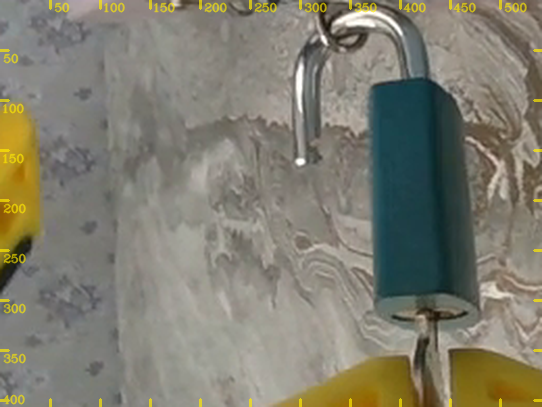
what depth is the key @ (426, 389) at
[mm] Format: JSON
{"estimate_mm": 86}
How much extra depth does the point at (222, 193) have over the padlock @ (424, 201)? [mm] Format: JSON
{"estimate_mm": 274}
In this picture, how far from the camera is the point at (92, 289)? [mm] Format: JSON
{"estimate_mm": 741}
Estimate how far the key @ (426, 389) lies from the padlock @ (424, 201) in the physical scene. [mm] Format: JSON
{"estimate_mm": 19}
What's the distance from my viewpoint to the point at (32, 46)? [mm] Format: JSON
{"estimate_mm": 740}
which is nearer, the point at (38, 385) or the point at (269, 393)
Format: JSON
{"estimate": "point at (269, 393)"}
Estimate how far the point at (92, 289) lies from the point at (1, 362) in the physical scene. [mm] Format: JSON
{"estimate_mm": 85}
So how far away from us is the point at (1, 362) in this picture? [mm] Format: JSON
{"estimate_mm": 717}
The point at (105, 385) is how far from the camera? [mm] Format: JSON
{"estimate_mm": 739}
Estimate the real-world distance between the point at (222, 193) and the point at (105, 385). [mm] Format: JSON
{"estimate_mm": 422}
